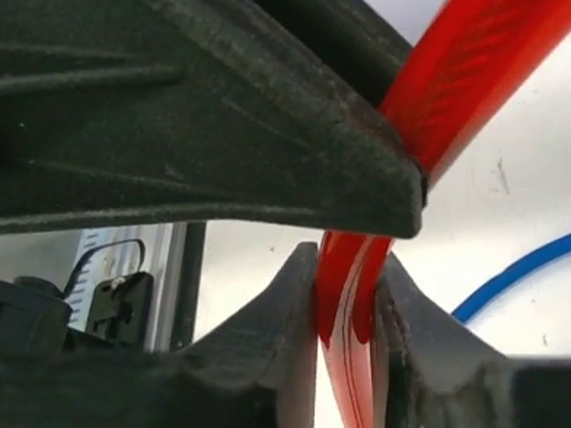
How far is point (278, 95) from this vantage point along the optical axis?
0.068m

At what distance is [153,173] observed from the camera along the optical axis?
8.7 centimetres

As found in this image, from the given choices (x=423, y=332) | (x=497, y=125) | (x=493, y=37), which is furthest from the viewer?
(x=497, y=125)

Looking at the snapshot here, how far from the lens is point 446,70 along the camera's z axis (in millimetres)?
68

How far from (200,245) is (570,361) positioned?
543mm

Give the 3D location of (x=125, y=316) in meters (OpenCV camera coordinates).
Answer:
(-0.145, 0.094, 0.548)

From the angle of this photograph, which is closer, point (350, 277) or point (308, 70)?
point (308, 70)

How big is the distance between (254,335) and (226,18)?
4.6cm

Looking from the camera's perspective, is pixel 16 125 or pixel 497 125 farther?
pixel 497 125

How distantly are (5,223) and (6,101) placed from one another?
0.020 meters

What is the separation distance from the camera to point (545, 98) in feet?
1.438

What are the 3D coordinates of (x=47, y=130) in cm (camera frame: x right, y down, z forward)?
(-3.5, -1.3, 8.8)

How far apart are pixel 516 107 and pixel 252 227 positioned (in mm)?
258

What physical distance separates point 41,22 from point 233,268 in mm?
460

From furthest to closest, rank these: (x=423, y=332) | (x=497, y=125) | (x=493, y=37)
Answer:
(x=497, y=125) → (x=423, y=332) → (x=493, y=37)

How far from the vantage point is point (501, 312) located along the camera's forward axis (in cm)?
38.1

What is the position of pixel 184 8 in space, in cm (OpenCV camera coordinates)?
(-1.1, -2.4, 6.6)

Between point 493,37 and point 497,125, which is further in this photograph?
point 497,125

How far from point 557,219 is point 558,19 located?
0.368 metres

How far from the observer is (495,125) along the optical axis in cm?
45.2

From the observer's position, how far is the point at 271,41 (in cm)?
6.9

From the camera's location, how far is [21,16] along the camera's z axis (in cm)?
7.4

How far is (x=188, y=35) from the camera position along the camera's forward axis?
6.7cm
